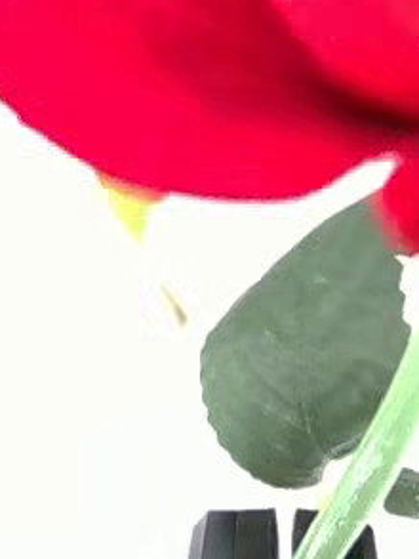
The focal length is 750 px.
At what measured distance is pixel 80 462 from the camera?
217mm

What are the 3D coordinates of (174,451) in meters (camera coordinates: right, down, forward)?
(-0.009, 0.044, 0.209)

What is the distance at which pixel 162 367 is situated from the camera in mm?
205

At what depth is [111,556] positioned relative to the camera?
22.0 centimetres

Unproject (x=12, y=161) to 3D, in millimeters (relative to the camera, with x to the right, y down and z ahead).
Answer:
(-53, -32, 205)

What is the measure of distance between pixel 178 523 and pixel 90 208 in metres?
0.087

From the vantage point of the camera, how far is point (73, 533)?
0.222m

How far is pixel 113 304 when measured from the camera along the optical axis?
8.07 inches

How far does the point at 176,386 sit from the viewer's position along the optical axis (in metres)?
0.205

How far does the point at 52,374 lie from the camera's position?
21.4cm

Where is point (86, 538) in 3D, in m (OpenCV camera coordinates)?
(-0.033, 0.069, 0.221)

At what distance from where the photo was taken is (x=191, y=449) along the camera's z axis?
207 millimetres

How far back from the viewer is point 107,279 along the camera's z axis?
0.204 metres
